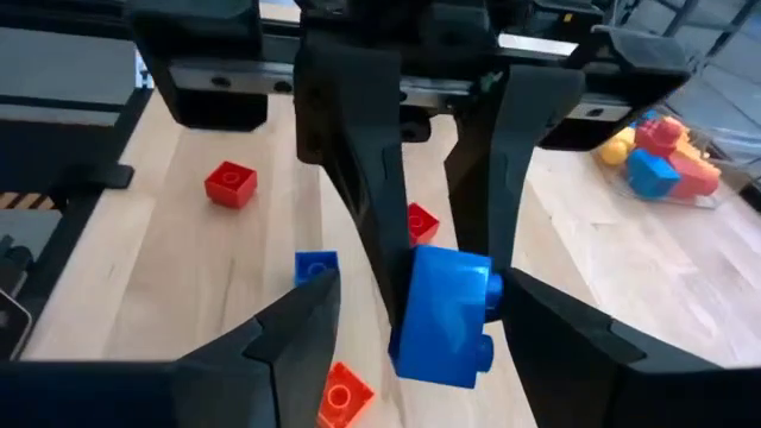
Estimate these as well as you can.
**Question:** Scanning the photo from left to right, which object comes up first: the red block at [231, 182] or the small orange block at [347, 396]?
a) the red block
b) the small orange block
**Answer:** a

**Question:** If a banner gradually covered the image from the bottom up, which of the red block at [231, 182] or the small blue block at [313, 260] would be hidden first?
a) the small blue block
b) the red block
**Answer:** a

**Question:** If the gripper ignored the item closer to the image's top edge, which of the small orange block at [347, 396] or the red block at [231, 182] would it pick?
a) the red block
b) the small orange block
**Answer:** b

